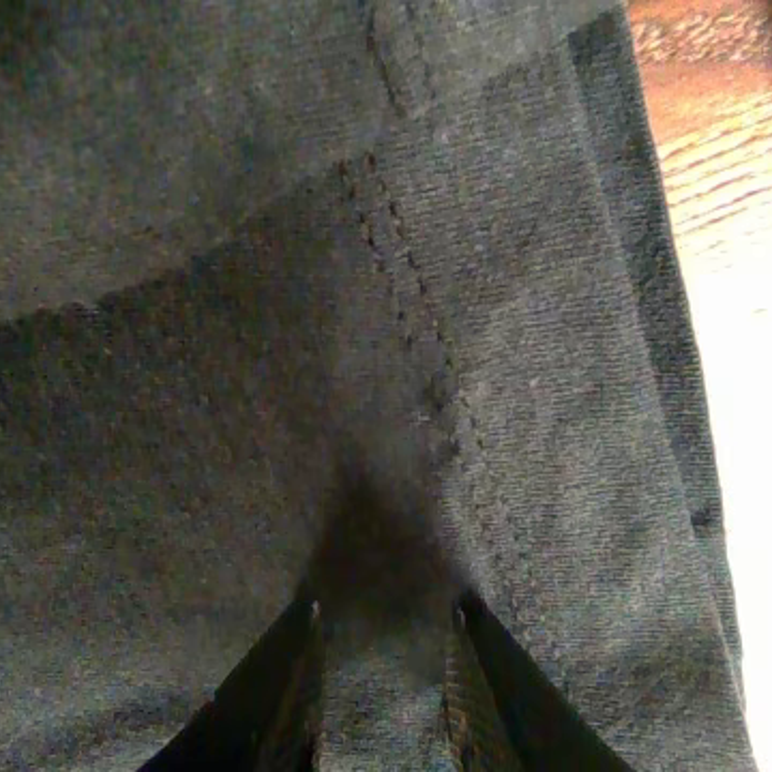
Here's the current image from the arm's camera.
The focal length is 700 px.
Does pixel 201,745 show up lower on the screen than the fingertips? Yes.
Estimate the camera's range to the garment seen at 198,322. Around 3.4 in.
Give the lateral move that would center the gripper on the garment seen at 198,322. 0.9 in left.
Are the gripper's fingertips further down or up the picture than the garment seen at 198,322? Down.
